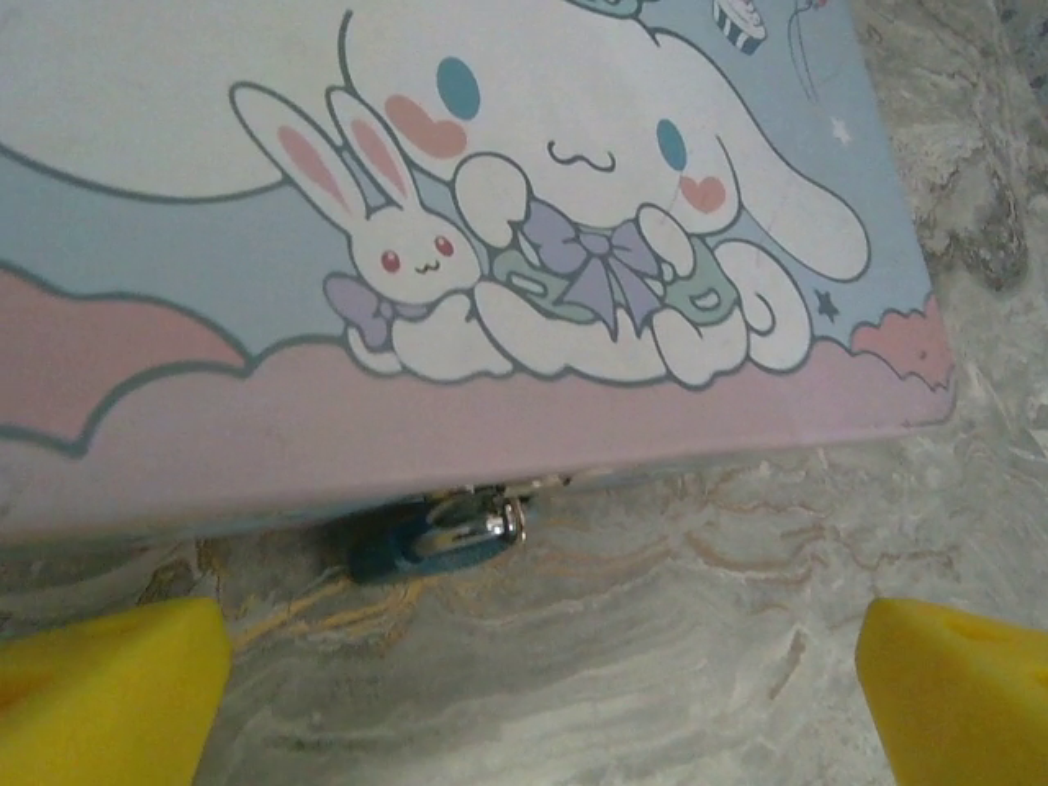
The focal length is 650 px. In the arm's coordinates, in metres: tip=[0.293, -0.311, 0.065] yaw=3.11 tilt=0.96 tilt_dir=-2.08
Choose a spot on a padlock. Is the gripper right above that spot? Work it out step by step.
Padlock: pixel (429, 539)
Going straight down, the gripper lands at: (417, 636)
Gap right in the image ≈ -0.012 m
Gap up in the image ≈ 0.015 m
Image right, in the arm's axes = (cos(yaw), sin(yaw)) = (cos(3.11), sin(3.11)) = (-1.000, 0.032)
Image up, in the arm's axes = (-sin(yaw), cos(yaw)) = (-0.032, -1.000)
Move = gap right · image right + gap up · image up = -0.012 · (-1.000, 0.032) + 0.015 · (-0.032, -1.000) = (0.012, -0.015) m
Target = tip + move = (0.293, -0.311) + (0.012, -0.015) = (0.305, -0.326) m
Distance to move = √(0.012² + (-0.015)²) = 0.019 m
Lined up (within 0.02 m)? 0.019 < 0.02, so yes
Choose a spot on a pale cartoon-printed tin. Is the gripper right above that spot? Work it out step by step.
Pale cartoon-printed tin: pixel (492, 246)
Going straight down, the gripper lands at: (417, 636)
Gap right in the image ≈ -0.025 m (measured parallel to the ground, though from here the point appears right of the landing spot)
Gap up in the image ≈ 0.040 m
Image right, in the arm's axes = (cos(yaw), sin(yaw)) = (cos(3.11), sin(3.11)) = (-1.000, 0.032)
Image up, in the arm's axes = (-sin(yaw), cos(yaw)) = (-0.032, -1.000)
Move = gap right · image right + gap up · image up = -0.025 · (-1.000, 0.032) + 0.040 · (-0.032, -1.000) = (0.024, -0.041) m
Target = tip + move = (0.293, -0.311) + (0.024, -0.041) = (0.317, -0.352) m
Distance to move = √(0.024² + (-0.041)²) = 0.048 m
Lined up (within 0.02 m)? 0.048 ≥ 0.02, so no
